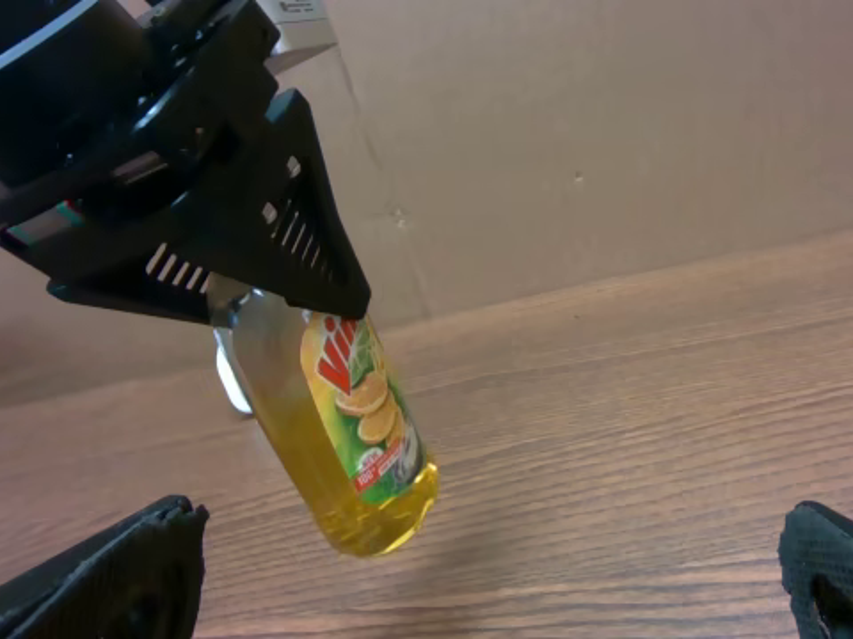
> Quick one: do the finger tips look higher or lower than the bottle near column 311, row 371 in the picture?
Lower
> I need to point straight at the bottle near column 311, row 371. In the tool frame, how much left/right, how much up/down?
Left by 6.9 cm; down by 3.1 cm
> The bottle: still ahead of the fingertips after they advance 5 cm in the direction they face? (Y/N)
Y
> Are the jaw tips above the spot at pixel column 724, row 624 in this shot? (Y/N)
Y
